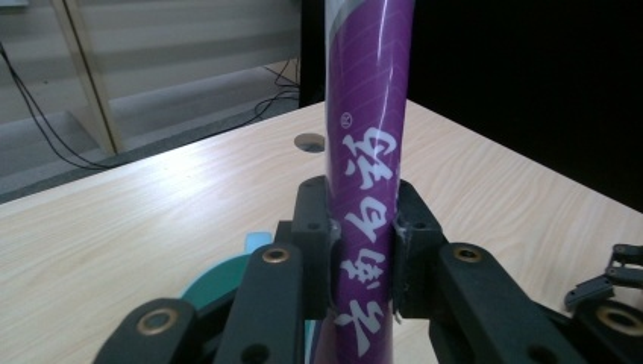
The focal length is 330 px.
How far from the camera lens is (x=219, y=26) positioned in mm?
1394

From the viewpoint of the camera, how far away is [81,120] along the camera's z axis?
1.41 meters

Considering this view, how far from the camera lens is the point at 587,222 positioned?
39.9 centimetres

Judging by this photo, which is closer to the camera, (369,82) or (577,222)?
(369,82)

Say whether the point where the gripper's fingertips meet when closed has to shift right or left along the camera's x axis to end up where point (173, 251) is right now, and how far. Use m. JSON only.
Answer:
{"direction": "left", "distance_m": 0.142}

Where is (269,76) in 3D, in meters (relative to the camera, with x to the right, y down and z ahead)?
(-0.329, -0.679, 2.126)

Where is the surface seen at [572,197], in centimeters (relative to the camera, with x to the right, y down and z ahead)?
(33.7, 2.2, 43.4)

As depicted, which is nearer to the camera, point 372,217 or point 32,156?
point 372,217

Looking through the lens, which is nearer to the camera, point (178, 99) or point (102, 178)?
point (102, 178)

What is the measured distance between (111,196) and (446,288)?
14.09 inches

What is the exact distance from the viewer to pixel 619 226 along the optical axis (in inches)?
15.76

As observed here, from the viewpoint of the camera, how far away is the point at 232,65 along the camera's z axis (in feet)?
5.11

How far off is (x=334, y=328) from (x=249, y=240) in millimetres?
124

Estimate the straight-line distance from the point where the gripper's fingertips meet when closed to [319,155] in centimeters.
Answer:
32.8

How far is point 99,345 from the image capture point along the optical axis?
0.23 m

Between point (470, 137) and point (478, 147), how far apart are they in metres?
0.03

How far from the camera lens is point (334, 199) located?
0.279ft

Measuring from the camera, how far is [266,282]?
6.4 cm

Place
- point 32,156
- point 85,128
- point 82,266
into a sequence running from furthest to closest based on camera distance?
point 85,128
point 32,156
point 82,266

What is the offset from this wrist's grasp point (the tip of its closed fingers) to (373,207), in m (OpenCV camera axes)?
(0.003, 0.000, -0.031)

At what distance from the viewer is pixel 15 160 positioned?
1237 mm

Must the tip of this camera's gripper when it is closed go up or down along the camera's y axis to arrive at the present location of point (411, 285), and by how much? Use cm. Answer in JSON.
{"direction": "down", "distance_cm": 1.9}

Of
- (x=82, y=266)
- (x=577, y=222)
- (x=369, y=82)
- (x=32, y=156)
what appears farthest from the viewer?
(x=32, y=156)

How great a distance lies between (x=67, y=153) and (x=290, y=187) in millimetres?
1374

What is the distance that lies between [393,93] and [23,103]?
1402 millimetres

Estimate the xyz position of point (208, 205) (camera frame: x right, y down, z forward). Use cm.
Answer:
(-11.6, 2.5, 34.2)
